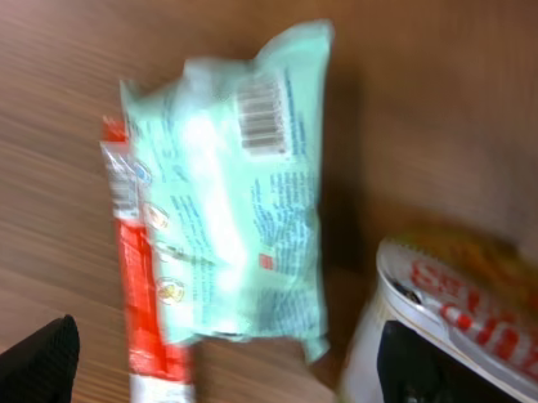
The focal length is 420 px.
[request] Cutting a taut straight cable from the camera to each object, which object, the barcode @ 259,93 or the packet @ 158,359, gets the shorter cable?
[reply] the barcode
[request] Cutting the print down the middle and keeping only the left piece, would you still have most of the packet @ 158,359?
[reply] yes
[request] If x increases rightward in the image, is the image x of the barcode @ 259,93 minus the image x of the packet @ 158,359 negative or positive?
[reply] positive
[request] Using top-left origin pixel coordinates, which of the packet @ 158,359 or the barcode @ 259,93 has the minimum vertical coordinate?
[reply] the barcode
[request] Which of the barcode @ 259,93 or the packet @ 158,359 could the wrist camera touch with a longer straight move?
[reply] the packet
